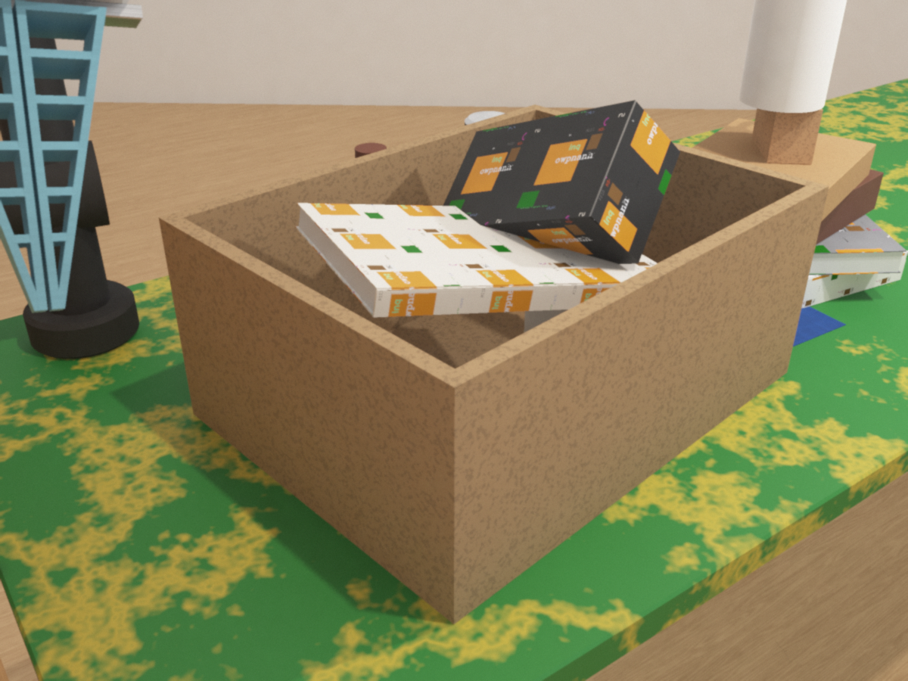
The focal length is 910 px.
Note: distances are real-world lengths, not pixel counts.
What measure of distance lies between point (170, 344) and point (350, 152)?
304.8 cm

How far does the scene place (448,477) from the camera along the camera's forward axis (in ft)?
1.601

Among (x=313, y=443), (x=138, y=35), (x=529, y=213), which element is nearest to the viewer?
(x=313, y=443)

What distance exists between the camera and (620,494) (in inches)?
25.10

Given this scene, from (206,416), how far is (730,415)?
41.6 centimetres

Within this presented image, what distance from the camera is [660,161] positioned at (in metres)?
0.655

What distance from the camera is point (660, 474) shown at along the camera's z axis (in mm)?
663

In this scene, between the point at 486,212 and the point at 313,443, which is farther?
the point at 486,212

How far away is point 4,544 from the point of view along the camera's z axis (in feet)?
1.967

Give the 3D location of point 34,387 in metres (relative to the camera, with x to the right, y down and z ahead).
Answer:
(-0.352, 0.040, 0.759)

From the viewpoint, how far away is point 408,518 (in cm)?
53.6

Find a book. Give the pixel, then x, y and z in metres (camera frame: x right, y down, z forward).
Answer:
(449,262), at (-0.003, -0.052, 0.603)

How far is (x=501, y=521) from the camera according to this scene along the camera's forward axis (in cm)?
53.6

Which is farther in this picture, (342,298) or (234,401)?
(342,298)

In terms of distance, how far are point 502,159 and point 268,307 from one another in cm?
24.5

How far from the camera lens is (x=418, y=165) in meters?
0.781

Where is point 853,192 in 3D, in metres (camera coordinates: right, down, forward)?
(0.391, -0.145, 0.888)

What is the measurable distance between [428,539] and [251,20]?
406.8 cm
